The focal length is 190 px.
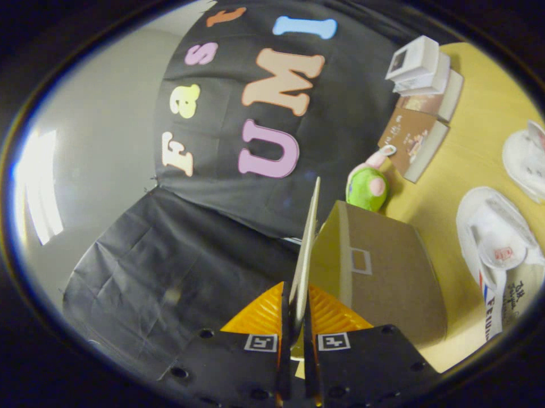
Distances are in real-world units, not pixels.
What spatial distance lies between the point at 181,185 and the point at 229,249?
697 millimetres

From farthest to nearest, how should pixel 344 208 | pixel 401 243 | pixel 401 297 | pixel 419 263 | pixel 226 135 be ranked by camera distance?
pixel 226 135 → pixel 344 208 → pixel 401 243 → pixel 419 263 → pixel 401 297

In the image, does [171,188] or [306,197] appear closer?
[306,197]

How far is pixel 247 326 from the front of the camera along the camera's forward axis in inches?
3.02

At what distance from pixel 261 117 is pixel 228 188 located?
55.3 centimetres

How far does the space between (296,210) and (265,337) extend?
3.399ft

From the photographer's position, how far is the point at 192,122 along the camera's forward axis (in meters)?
0.95

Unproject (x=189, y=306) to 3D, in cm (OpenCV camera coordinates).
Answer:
(-44.6, 58.1, 74.0)

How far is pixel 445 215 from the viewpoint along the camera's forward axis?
0.20 metres

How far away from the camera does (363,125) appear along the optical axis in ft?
2.21

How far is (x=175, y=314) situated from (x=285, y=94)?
131.6 centimetres

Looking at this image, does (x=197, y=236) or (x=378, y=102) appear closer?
(x=378, y=102)

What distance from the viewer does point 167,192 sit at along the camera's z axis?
1.42 m

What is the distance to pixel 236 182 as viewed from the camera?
3.642 ft

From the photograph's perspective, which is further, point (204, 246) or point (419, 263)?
point (204, 246)

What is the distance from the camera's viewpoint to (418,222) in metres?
0.27

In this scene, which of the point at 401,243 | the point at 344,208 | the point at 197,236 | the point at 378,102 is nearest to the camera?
the point at 401,243

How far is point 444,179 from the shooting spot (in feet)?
0.73

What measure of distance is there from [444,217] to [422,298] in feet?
0.53

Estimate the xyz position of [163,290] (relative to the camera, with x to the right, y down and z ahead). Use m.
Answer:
(-0.618, 0.524, 0.778)

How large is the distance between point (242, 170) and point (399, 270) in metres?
0.99

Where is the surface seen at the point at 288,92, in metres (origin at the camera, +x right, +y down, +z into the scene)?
(0.050, -0.581, 0.694)

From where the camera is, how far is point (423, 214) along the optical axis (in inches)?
10.18
